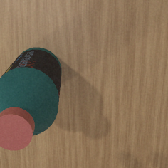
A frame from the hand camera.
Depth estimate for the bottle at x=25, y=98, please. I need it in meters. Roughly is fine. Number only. 0.21
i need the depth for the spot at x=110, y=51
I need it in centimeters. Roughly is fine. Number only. 35
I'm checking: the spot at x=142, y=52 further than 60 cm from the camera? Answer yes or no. No
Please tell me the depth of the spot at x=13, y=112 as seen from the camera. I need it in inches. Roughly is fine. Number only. 8
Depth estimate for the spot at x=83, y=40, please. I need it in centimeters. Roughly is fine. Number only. 35
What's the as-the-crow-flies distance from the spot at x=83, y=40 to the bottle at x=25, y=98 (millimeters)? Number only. 156
